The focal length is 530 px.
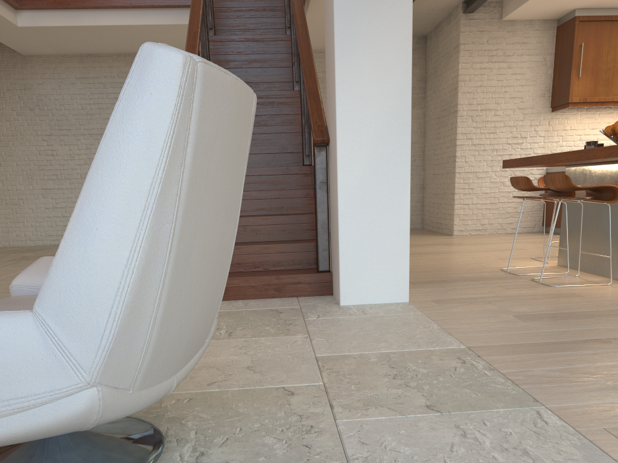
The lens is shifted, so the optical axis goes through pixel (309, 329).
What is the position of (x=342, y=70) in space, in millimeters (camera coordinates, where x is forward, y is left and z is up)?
(3009, -192, 1481)

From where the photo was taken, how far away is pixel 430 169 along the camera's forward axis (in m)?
8.52

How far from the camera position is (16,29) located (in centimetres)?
677

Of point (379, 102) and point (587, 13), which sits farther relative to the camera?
point (587, 13)

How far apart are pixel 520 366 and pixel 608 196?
7.23 ft

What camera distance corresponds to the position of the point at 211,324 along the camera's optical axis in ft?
4.86

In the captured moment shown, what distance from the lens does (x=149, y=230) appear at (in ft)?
3.29

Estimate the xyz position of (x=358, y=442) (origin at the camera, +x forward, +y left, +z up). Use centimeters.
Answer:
(154, -15, -33)

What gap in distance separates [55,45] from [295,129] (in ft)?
16.4

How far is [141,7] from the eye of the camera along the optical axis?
6.71 m

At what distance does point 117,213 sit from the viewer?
0.97 meters

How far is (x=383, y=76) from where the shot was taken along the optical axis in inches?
119

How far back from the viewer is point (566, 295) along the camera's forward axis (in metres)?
3.40

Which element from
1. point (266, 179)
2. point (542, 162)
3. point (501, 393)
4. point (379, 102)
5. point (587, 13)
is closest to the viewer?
point (501, 393)

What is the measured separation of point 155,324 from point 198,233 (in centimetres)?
22

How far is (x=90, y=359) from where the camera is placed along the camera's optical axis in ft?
3.32

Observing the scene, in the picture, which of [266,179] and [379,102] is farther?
[266,179]

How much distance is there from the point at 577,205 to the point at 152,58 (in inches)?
165

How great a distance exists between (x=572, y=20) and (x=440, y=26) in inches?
71.1

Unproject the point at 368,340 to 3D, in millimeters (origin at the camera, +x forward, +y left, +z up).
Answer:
(2557, -289, -56)

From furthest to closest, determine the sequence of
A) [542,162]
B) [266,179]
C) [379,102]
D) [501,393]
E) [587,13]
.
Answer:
1. [587,13]
2. [266,179]
3. [542,162]
4. [379,102]
5. [501,393]

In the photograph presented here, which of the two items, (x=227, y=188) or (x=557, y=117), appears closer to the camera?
(x=227, y=188)

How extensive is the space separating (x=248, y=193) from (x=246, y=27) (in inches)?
123
